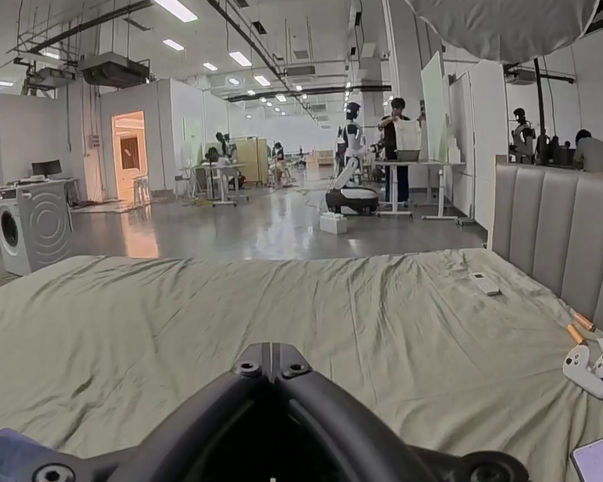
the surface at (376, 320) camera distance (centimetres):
76.8
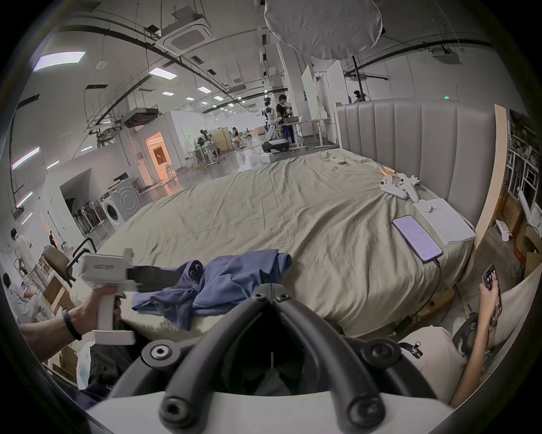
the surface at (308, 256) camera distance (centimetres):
36.1
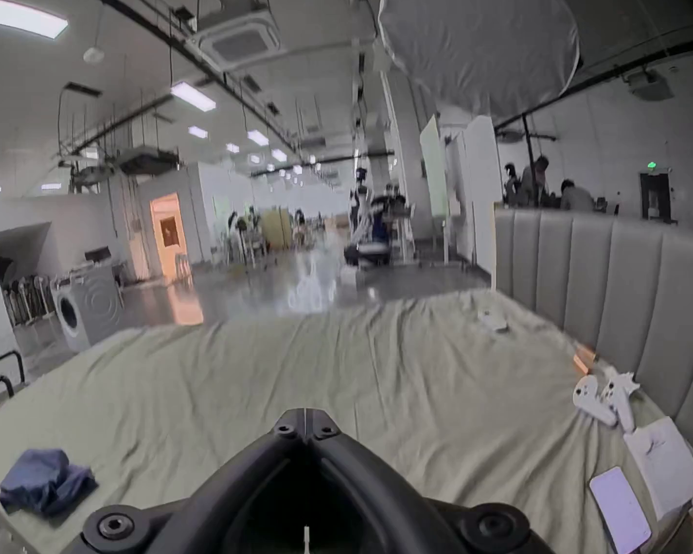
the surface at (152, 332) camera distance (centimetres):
110.8
